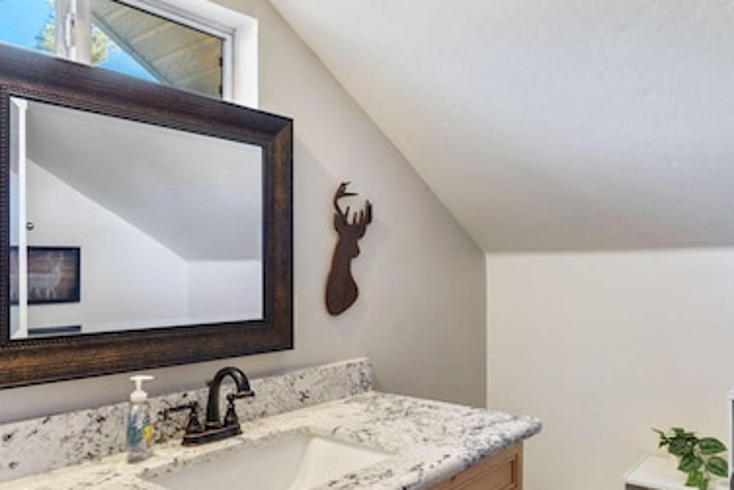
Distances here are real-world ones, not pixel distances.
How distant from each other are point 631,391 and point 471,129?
118 cm

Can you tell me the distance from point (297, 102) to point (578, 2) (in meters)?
0.80

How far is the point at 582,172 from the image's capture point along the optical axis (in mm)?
1934

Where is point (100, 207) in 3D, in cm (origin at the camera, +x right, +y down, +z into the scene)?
(-58, -8, 131)

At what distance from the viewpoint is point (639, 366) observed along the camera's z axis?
7.17 feet

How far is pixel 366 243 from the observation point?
195cm

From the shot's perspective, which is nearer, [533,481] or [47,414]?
[47,414]

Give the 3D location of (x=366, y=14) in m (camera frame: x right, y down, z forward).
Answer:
(0.00, -0.63, 1.66)

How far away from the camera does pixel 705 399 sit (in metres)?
2.05

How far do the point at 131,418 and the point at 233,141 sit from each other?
733 mm

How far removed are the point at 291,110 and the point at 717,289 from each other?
1580mm

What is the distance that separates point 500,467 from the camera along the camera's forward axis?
53.6 inches

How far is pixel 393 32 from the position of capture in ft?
5.50

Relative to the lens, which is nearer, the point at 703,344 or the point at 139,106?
the point at 139,106

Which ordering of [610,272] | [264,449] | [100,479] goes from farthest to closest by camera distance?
[610,272]
[264,449]
[100,479]

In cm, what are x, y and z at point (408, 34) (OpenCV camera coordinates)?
(12, -58, 166)

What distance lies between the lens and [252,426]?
145cm

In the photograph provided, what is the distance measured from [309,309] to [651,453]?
1.43 meters

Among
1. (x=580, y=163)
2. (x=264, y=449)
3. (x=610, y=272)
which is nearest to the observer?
(x=264, y=449)

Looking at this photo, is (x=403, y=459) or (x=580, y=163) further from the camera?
(x=580, y=163)

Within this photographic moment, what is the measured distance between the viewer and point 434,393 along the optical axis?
2.23 m

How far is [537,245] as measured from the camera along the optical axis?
238cm

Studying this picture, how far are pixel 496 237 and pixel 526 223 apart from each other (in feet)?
0.57
